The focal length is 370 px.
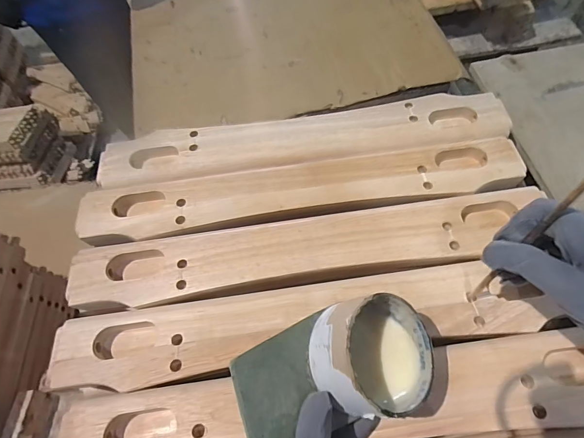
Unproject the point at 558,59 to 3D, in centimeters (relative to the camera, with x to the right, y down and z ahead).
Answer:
(39.6, -23.7, 53.1)

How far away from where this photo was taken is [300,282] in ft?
1.171

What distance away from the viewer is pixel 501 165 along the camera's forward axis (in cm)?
39.7

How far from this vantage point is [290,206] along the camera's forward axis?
0.396 metres

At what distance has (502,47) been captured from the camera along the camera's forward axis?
0.968 m

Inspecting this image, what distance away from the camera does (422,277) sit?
34.5 centimetres

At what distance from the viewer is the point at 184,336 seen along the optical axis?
338 millimetres

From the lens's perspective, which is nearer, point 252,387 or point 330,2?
point 252,387

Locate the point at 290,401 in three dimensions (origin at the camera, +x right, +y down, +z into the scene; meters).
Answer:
(-0.001, 0.124, 0.250)

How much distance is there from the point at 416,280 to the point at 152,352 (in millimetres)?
250

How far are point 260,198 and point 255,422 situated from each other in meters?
0.228

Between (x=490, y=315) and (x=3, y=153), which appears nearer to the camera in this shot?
(x=490, y=315)

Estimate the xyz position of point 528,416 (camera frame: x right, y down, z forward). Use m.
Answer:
(0.184, 0.155, 0.280)

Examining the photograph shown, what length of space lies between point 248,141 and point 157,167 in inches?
4.53

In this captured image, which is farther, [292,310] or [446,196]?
[446,196]

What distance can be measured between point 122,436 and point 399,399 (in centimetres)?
23.7

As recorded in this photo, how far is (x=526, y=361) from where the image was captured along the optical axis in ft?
0.979

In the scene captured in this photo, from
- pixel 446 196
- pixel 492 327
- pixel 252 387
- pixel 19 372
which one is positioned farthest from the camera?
pixel 19 372

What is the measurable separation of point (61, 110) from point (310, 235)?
1.982m

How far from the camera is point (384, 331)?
28.9 centimetres

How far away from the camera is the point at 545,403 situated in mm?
283

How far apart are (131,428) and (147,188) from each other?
24.4cm

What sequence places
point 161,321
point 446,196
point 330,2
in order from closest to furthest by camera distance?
point 161,321 → point 446,196 → point 330,2
